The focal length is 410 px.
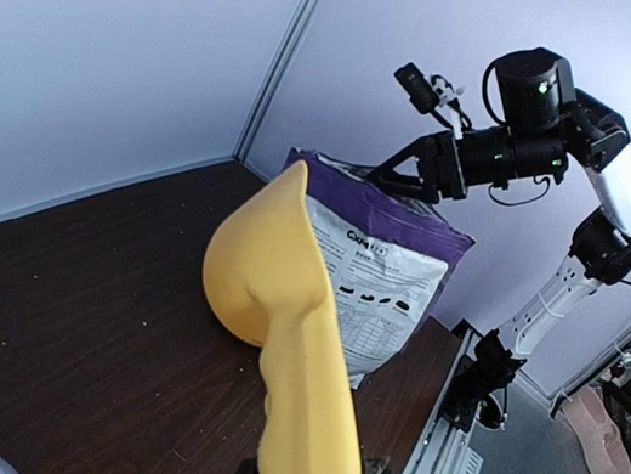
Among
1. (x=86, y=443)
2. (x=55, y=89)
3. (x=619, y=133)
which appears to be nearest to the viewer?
(x=619, y=133)

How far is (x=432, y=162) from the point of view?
1.243ft

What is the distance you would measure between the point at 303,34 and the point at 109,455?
92.1cm

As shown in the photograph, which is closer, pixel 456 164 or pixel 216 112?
pixel 456 164

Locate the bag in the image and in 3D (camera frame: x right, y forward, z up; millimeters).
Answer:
(381,277), at (76, 464, -46)

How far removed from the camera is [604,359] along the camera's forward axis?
72.2cm

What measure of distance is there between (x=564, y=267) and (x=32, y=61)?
84.8cm

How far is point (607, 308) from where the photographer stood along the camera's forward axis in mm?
710

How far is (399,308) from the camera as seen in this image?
485 millimetres

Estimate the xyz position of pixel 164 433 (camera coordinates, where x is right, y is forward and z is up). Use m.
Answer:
(-0.178, 0.419, -0.228)

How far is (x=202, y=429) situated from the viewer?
44.4cm

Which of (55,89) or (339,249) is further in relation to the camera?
(55,89)

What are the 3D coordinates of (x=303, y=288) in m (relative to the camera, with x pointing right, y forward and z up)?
(-0.003, 0.118, -0.015)

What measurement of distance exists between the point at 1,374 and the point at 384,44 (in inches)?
35.45

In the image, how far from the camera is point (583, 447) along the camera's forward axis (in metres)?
0.726

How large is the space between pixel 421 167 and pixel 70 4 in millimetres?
522

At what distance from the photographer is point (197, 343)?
545mm

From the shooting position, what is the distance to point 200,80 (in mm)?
779

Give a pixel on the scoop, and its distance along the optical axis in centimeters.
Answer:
(272, 277), 12.4 centimeters
